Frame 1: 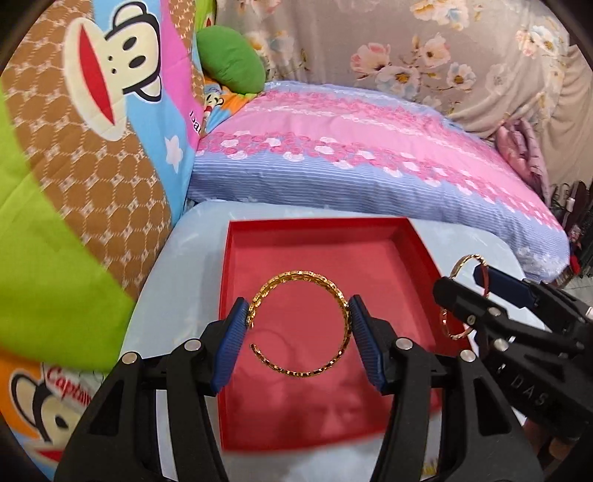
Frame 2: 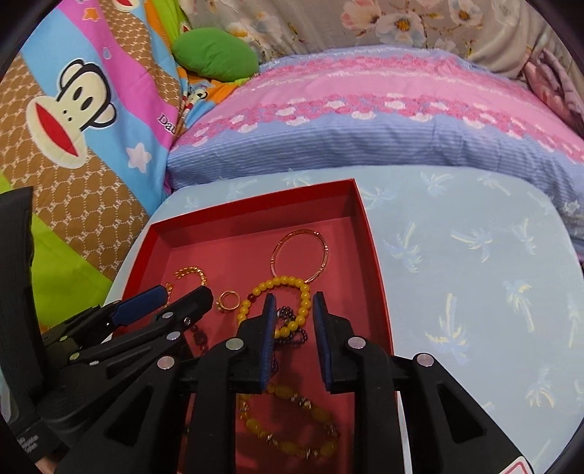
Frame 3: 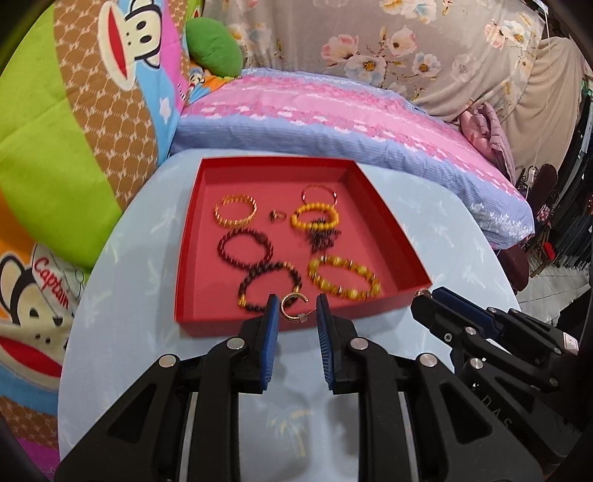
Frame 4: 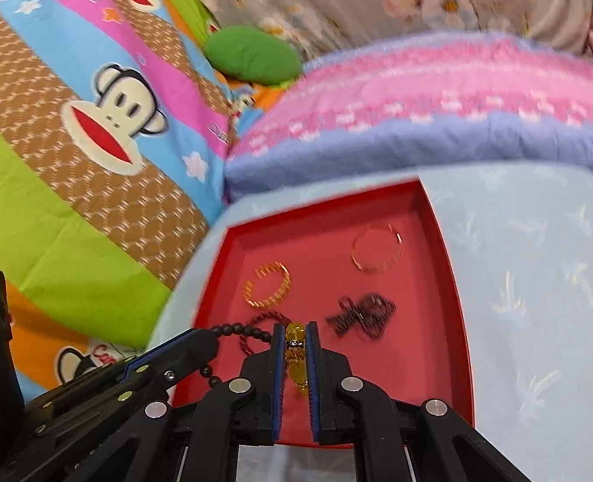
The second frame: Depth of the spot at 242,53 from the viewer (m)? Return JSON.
{"answer_m": 0.596}

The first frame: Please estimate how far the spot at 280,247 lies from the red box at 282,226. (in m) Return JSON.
{"answer_m": 0.033}

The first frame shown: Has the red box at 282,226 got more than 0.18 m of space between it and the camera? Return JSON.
{"answer": true}

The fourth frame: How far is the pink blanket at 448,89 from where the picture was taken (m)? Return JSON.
{"answer_m": 0.415}

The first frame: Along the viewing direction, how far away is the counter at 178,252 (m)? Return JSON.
{"answer_m": 0.286}

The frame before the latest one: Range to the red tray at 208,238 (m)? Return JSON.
{"answer_m": 0.265}

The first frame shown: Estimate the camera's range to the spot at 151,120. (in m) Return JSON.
{"answer_m": 0.236}

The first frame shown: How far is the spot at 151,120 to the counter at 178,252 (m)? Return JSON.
{"answer_m": 0.191}

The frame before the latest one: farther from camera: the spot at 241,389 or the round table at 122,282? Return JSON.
{"answer": "round table at 122,282"}

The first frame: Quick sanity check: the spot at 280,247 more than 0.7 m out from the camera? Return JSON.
{"answer": false}

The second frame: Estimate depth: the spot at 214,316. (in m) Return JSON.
{"answer_m": 0.200}

